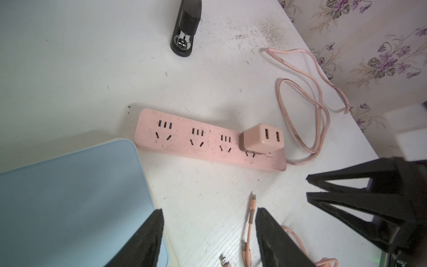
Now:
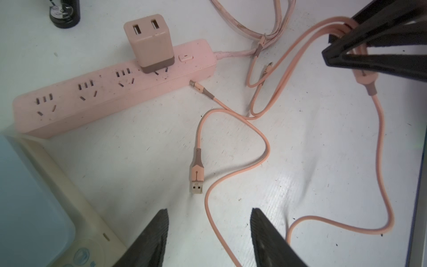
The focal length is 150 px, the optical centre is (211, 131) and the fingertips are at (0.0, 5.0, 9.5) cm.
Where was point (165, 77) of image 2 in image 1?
[251, 161]
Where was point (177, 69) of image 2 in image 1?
[260, 160]
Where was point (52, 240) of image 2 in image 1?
out of view
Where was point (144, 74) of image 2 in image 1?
[239, 149]
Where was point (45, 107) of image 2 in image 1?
[163, 132]
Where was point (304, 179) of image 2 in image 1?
out of view
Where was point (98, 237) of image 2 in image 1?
out of view
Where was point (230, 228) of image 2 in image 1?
out of view
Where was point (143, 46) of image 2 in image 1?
[263, 145]
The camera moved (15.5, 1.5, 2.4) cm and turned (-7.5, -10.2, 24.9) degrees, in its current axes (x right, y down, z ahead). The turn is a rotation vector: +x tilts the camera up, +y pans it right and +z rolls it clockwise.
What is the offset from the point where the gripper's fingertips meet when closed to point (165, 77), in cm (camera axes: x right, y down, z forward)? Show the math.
Match in image 1: (251, 161)
Lens distortion: small
Corrected for the turn = (251, 161) rotated by (7.5, 10.2, -24.9) degrees = (285, 116)
Shift in x = 285 - 165 = 120 px
Pixels from centre = 285 - 211 = 74 px
Depth = (focal length × move right - pixels from centre × move ahead) / shift = (150 × 15.5 - 74 × 2.4) / 120 = (2325 - 177.6) / 120 = 2147.4 / 120 = 17.9 cm
Right of the camera ≈ -5.4 cm
Down from the camera ≈ -6.0 cm
Offset = (right, down, depth) - fingertips = (-5.4, -6.0, 17.9) - (0.0, 5.0, 9.5) = (-5.4, -11.0, 8.4) cm
Is that point where the fingertips would close? no
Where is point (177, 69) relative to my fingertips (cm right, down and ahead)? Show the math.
Match in image 1: (260, 160)
Lens distortion: small
Corrected for the turn = (260, 160) rotated by (7.5, 10.2, -24.9) degrees = (295, 111)
Shift in x = 295 - 177 = 118 px
Pixels from centre = 295 - 211 = 84 px
Depth = (focal length × move right - pixels from centre × move ahead) / shift = (150 × 15.5 - 84 × 2.4) / 118 = (2325 - 201.6) / 118 = 2123.4 / 118 = 18.0 cm
Right of the camera ≈ -4.0 cm
Down from the camera ≈ -7.0 cm
Offset = (right, down, depth) - fingertips = (-4.0, -7.0, 18.0) - (0.0, 5.0, 9.5) = (-4.0, -12.0, 8.5) cm
Is that point where the fingertips would close? no
